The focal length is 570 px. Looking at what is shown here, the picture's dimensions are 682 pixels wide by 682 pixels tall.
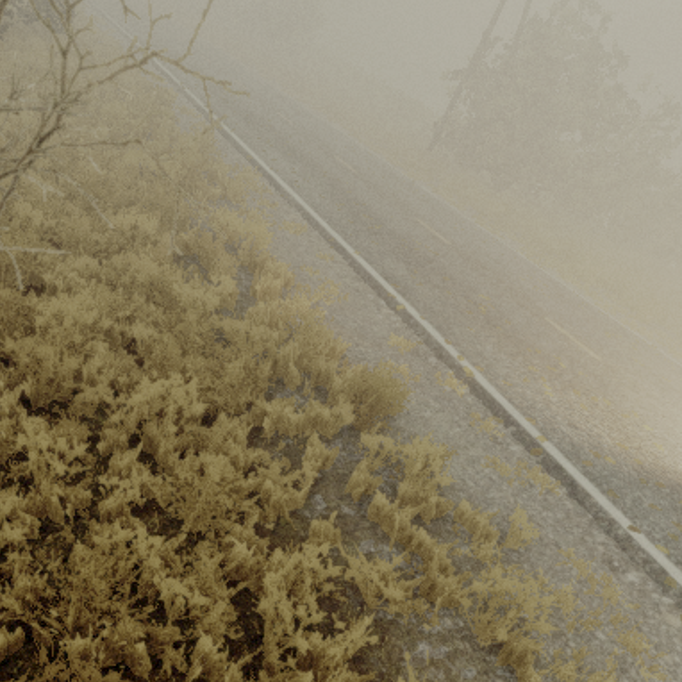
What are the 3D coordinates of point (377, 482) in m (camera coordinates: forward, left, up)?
(5.37, -0.34, -1.37)

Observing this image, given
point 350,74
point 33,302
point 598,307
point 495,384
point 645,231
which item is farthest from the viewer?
point 350,74

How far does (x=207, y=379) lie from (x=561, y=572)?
3978 mm

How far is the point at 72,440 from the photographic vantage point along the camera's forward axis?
4.37 m

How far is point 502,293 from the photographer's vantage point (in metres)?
12.6

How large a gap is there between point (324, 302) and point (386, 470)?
3.95m

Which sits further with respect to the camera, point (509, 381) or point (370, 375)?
point (509, 381)

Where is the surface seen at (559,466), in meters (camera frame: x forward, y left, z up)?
(7.22, -2.68, -1.60)

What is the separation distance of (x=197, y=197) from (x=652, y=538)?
928cm

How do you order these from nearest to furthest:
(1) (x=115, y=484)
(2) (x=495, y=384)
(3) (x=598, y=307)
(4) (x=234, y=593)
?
1. (4) (x=234, y=593)
2. (1) (x=115, y=484)
3. (2) (x=495, y=384)
4. (3) (x=598, y=307)

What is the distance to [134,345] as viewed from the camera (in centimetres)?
654

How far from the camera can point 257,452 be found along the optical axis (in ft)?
18.0

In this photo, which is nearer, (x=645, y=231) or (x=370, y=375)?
(x=370, y=375)

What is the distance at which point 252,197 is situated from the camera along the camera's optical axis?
511 inches

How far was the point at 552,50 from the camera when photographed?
26.7m

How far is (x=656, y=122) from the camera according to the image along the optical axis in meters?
25.0

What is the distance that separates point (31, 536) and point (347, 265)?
8314mm

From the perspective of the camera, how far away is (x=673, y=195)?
85.8 ft

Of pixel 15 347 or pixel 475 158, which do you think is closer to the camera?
pixel 15 347

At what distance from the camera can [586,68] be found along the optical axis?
26.5 meters
